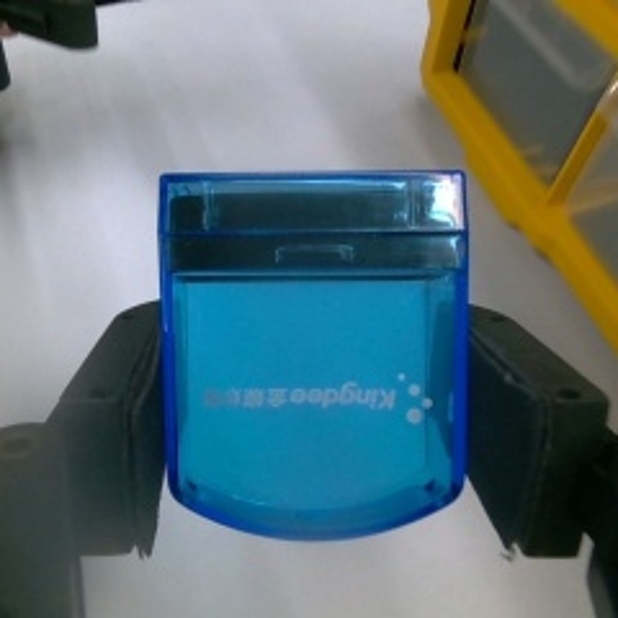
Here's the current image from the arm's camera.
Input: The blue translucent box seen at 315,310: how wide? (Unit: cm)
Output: About 4.2 centimetres.
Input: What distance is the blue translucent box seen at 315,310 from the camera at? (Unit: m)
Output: Close to 0.076 metres.
